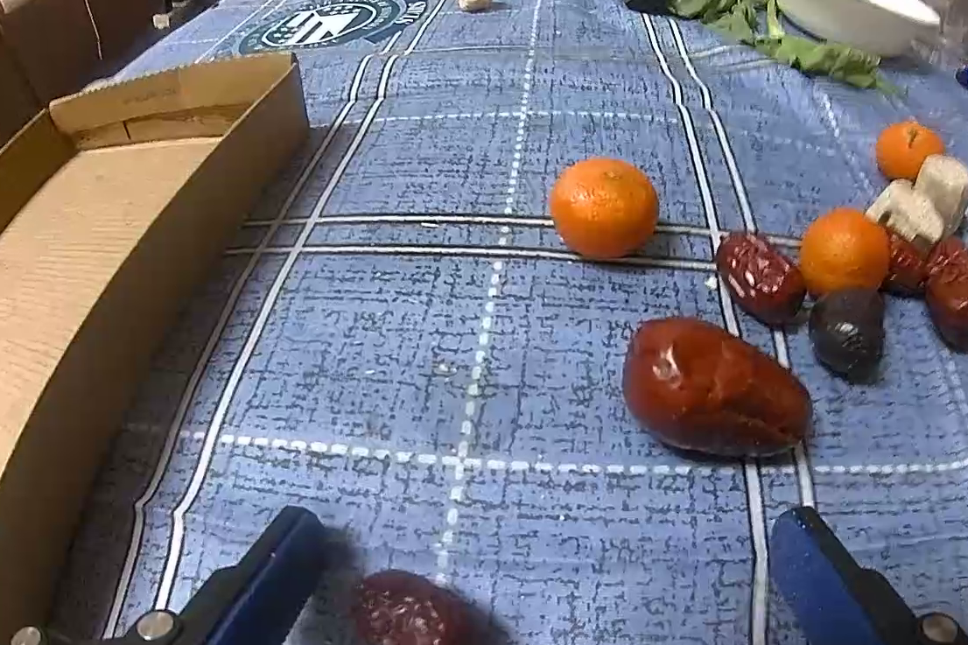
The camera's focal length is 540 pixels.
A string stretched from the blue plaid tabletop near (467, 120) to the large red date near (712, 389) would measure 0.160m.
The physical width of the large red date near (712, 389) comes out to 0.028m.
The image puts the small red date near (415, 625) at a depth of 0.089m.
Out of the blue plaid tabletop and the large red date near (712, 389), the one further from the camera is the blue plaid tabletop.
